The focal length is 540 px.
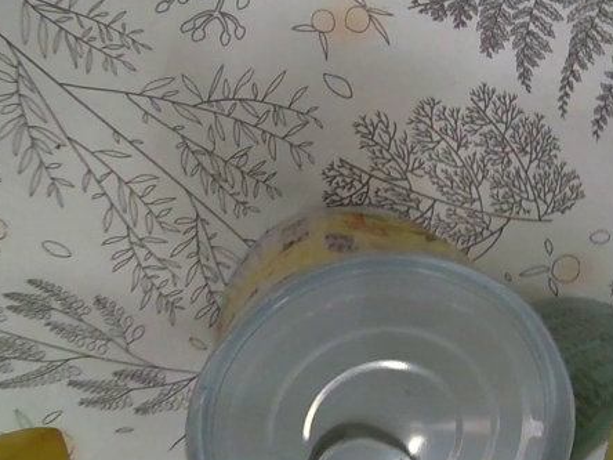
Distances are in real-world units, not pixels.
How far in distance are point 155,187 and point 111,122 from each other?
0.020 meters

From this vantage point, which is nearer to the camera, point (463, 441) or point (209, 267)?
point (463, 441)

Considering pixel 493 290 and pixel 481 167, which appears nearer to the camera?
pixel 493 290

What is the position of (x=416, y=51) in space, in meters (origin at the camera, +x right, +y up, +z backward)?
(0.030, 0.048, -0.146)

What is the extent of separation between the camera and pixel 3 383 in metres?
0.158

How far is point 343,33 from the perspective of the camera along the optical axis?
14.4cm

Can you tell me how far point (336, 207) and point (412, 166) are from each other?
0.080 ft

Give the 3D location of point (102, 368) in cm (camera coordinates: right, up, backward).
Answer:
(-6.0, -4.1, -15.9)

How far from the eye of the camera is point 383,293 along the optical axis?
0.307ft

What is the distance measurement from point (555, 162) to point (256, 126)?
0.086 meters

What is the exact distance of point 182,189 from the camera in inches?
5.91

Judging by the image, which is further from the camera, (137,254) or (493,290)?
(137,254)

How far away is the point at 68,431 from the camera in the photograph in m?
0.162

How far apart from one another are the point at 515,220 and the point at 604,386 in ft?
0.184

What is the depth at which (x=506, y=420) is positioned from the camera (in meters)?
0.100

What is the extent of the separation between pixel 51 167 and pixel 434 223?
0.350 feet

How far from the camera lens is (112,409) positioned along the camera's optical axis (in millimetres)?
161

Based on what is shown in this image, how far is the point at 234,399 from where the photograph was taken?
0.317 ft

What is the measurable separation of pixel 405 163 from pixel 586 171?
0.054 metres

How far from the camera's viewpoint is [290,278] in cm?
9.4

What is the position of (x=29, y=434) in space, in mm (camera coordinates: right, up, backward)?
(-45, -33, -86)
